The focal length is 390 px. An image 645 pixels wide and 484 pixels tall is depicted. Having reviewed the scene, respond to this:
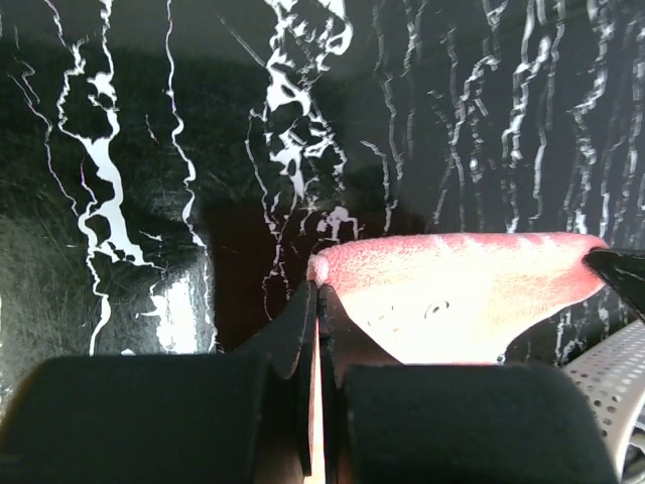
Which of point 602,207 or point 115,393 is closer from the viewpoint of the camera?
point 115,393

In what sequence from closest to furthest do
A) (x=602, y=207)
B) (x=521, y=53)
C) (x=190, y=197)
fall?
1. (x=190, y=197)
2. (x=521, y=53)
3. (x=602, y=207)

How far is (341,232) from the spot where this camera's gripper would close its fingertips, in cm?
11.3

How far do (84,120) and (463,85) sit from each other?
25.4 centimetres

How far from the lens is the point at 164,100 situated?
0.191 m

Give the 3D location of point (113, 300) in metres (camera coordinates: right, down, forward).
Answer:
(-0.104, 0.027, 0.193)

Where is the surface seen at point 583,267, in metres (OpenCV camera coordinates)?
(0.177, 0.015, 0.266)

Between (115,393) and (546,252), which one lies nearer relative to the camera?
(115,393)

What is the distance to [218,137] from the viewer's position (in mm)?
208

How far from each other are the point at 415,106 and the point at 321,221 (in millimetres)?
109

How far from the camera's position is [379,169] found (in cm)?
26.7

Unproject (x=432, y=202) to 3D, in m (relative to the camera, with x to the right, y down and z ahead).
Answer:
(0.083, -0.033, 0.298)

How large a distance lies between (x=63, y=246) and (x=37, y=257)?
0.011 meters

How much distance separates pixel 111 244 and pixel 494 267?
200 millimetres

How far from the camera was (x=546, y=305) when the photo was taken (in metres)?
0.256

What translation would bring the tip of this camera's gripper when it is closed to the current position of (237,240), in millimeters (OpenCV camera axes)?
(-47, -22, 72)

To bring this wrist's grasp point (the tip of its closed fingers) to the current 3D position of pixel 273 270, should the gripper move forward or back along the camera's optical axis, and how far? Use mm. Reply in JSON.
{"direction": "forward", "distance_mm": 88}

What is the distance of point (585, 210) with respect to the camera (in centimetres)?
42.2

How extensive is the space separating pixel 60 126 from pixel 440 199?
24.5 cm

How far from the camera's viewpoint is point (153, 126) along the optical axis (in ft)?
0.625

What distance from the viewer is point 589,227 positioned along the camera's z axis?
433mm

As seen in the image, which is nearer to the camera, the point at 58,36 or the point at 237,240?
the point at 58,36

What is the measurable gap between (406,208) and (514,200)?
0.430ft

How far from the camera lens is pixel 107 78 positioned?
177mm

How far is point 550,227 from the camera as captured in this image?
392mm

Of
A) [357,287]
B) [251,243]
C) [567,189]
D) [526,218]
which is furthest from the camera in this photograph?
[567,189]

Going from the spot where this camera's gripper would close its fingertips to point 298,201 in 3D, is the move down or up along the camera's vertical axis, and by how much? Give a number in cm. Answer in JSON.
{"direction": "up", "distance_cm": 4.6}
